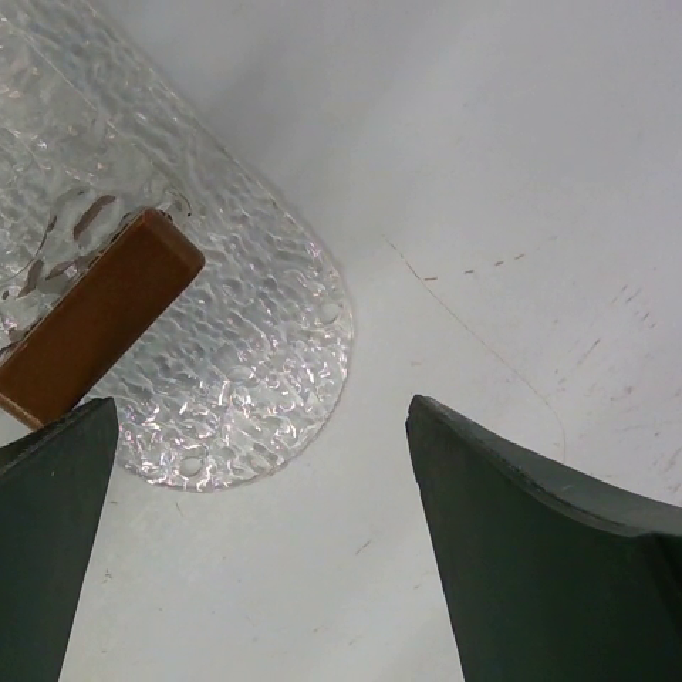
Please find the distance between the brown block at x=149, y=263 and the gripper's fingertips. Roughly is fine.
0.05 m.

